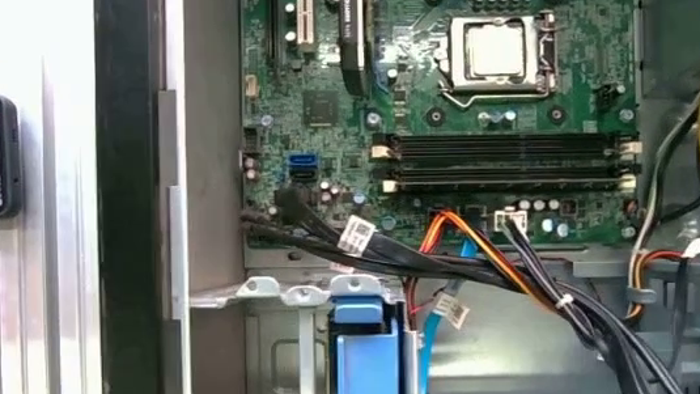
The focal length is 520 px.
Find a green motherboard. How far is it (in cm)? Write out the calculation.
Location: (427, 75)
Edge pixels: (244, 90), (635, 90)
Apparent span = 635 − 244 = 391 px
True span ≈ 24.3 cm
Distance = focal length × true span / apparent span = 520 × 24.3 / 391 = 32.3 cm
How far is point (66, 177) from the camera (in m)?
0.339
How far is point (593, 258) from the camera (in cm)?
33.0
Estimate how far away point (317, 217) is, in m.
0.260
